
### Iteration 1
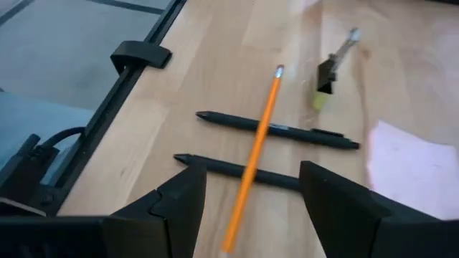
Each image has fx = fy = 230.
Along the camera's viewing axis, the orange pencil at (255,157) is 0.18 m out.
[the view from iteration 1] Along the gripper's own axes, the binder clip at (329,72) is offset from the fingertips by 0.08 m to the right, 0.03 m up and 0.11 m forward.

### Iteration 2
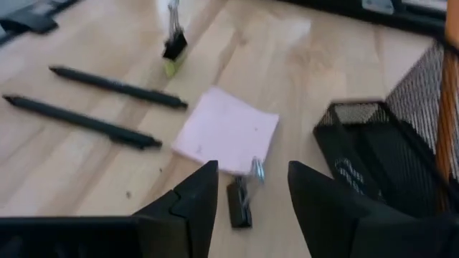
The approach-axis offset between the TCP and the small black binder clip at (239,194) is 0.04 m.

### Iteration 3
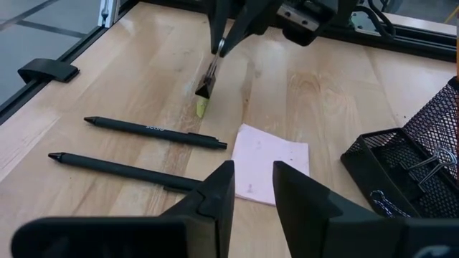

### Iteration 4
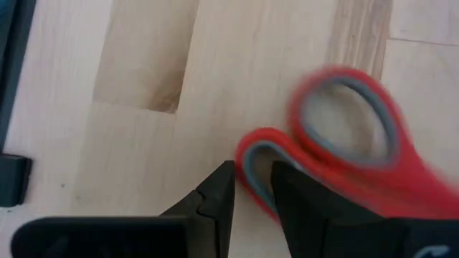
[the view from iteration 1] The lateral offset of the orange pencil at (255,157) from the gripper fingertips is 0.01 m to the right.
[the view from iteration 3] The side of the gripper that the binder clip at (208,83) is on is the left.
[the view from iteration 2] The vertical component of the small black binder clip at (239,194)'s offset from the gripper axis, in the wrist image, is 0.04 m down.
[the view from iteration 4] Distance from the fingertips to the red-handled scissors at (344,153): 0.04 m.
